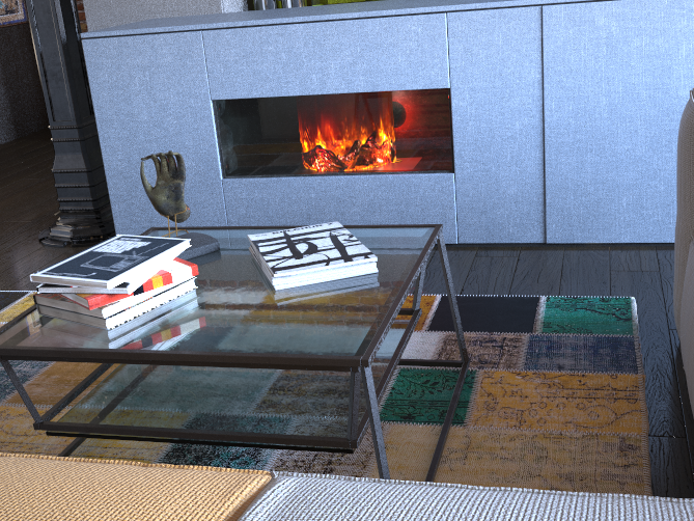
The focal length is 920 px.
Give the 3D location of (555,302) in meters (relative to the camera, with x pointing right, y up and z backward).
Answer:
(0.62, -0.12, -2.72)

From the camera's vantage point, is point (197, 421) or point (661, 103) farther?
point (661, 103)

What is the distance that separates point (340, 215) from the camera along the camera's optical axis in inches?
133

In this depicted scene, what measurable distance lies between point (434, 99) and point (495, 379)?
124cm

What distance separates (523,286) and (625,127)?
65cm

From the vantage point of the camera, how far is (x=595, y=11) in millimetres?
2938

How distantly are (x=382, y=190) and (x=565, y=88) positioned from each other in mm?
726

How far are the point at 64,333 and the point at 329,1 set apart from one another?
444cm

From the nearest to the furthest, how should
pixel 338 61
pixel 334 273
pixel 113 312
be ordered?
pixel 113 312, pixel 334 273, pixel 338 61

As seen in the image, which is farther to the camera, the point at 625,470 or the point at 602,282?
the point at 602,282

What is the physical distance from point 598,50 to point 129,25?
1803 millimetres

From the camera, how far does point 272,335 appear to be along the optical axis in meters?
1.64

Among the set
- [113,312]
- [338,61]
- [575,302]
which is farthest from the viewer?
[338,61]

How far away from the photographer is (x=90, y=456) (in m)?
2.09

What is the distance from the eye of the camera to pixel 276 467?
6.46 feet

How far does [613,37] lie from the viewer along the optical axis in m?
2.95

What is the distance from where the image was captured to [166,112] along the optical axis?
3431 millimetres

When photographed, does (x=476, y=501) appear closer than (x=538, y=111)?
Yes

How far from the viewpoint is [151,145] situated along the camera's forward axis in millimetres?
3490

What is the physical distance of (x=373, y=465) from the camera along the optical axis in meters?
1.94

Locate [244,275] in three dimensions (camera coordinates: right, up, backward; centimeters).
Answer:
(-22, -3, -196)

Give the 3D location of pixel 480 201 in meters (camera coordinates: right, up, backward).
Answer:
(0.47, 0.21, -3.24)

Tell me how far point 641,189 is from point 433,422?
1.40 m
